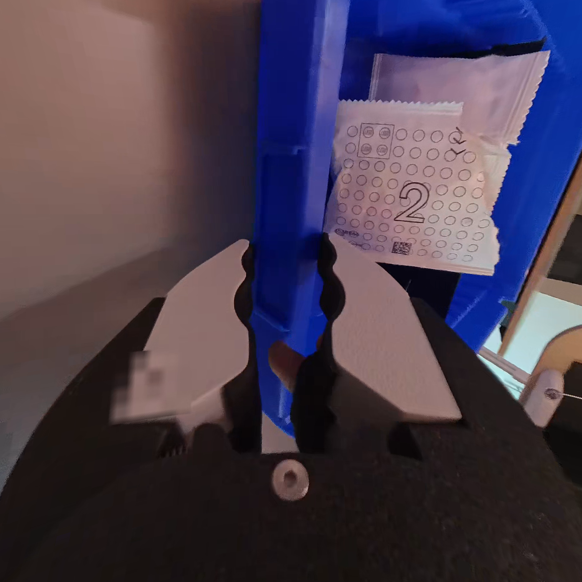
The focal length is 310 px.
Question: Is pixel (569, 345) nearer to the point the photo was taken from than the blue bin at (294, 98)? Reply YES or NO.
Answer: NO.

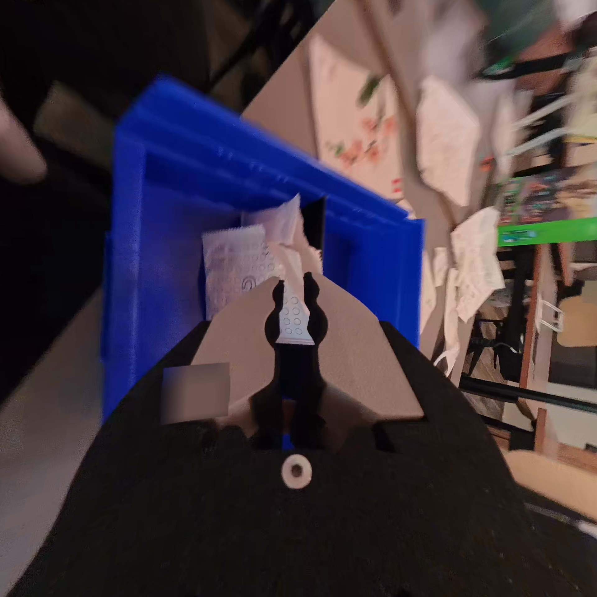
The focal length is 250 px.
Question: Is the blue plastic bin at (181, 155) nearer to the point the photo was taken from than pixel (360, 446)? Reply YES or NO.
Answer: NO.

